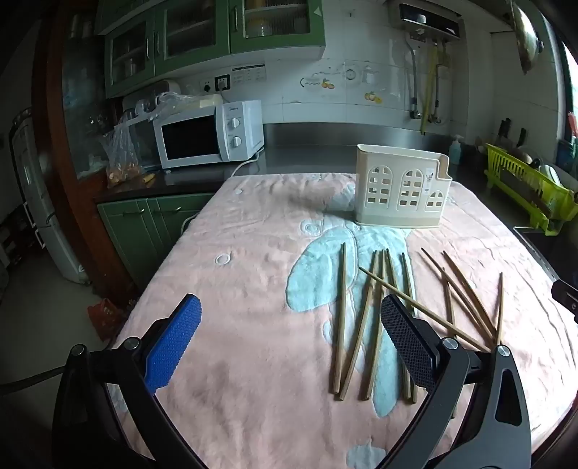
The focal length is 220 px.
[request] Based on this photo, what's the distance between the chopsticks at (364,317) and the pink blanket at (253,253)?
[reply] 19.9cm
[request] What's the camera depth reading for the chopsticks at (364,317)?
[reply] Looks like 24.5cm.
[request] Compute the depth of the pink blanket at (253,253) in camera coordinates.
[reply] The camera is 35.7cm from the pink blanket at (253,253).
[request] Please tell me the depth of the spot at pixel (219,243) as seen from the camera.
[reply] About 38.2cm.
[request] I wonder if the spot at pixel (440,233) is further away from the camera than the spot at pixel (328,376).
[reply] yes
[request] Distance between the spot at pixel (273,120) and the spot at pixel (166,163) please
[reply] That's roughly 58.4cm.
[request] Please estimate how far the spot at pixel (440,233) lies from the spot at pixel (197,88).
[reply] Around 127.9cm, point to point.
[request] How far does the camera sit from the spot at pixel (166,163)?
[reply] That's 86.7cm.
